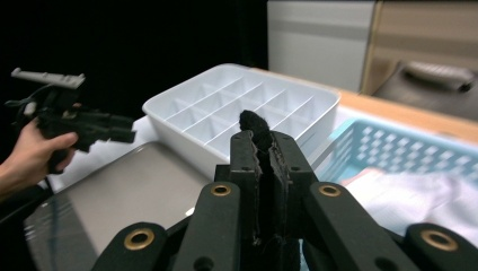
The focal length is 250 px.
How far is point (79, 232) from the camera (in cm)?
34.9
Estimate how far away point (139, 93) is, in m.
1.177
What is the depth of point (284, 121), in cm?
41.4
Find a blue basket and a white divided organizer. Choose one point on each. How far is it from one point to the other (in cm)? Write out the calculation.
Blue basket: pixel (396, 149), depth ≈ 32.5 cm
White divided organizer: pixel (193, 112), depth ≈ 49.0 cm
Gap in the image plane ≈ 30.8 cm
Depth gap = 49.0 − 32.5 = 16.5 cm
Straight-line distance = √(gap in the image plane² + depth gap²) = √(30.8² + 16.5²) = 34.9 cm
